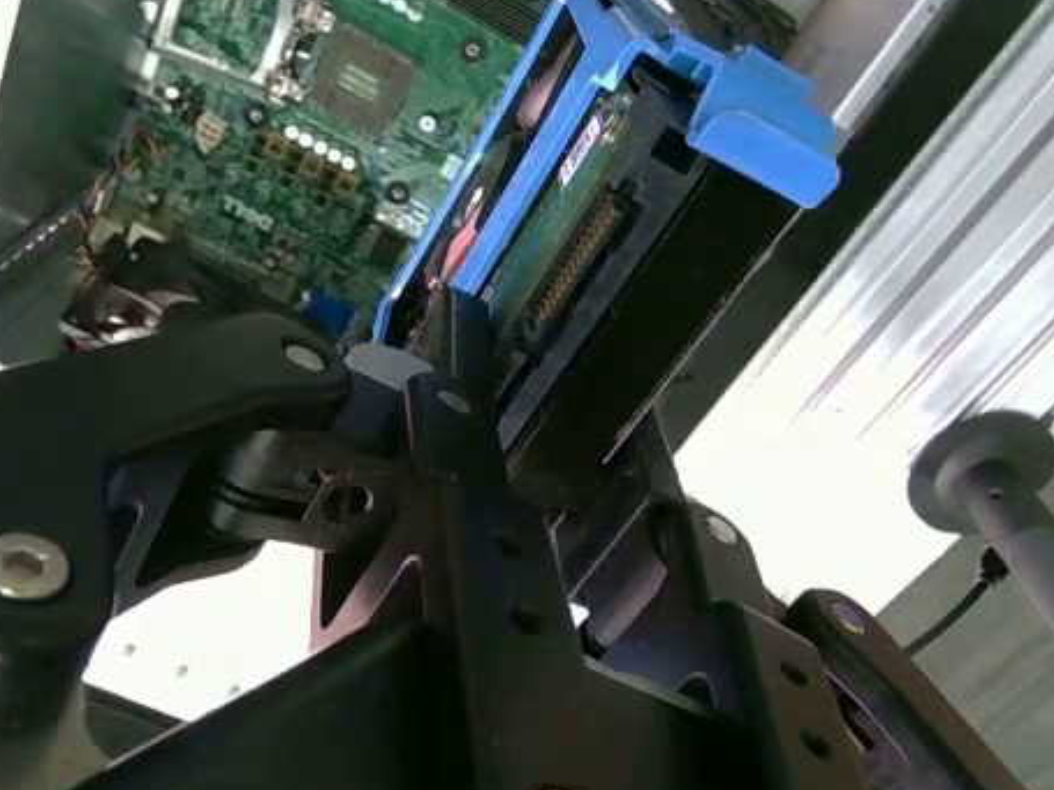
Give me the width of the square chip at 364,79, please. Measure in m.
0.041 m
